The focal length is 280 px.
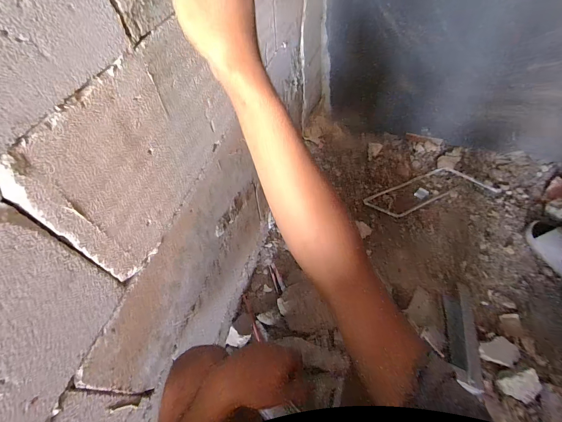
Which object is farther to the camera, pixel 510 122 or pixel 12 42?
pixel 510 122

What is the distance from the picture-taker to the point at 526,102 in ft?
3.359

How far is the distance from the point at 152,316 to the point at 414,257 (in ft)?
2.861

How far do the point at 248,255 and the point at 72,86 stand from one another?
64.0 centimetres

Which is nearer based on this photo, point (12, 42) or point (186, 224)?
point (12, 42)

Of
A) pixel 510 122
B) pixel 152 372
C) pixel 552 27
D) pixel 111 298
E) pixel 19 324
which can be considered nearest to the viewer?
pixel 19 324

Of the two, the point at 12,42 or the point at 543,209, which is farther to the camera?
the point at 543,209

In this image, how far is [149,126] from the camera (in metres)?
0.321

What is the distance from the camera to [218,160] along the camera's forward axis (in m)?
0.499

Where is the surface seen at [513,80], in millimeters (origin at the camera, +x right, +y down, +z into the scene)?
(846, -474, 1024)

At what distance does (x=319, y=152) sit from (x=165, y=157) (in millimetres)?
966

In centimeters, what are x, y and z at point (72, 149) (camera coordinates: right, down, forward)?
(-17.7, -5.2, 23.8)

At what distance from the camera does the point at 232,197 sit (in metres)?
0.598

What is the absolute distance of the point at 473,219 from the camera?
103.7cm

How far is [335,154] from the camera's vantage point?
1.247 m

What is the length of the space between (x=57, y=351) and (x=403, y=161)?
123.0 centimetres

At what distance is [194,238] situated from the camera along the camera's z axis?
18.85 inches

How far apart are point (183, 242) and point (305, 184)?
261 millimetres

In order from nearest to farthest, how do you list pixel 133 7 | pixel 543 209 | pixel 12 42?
pixel 12 42, pixel 133 7, pixel 543 209

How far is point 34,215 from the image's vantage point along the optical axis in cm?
22.2

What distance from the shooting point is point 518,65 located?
0.971 meters

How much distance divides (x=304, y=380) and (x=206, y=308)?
38.1 cm

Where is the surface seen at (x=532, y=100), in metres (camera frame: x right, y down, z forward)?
(0.891, -0.390, 0.998)
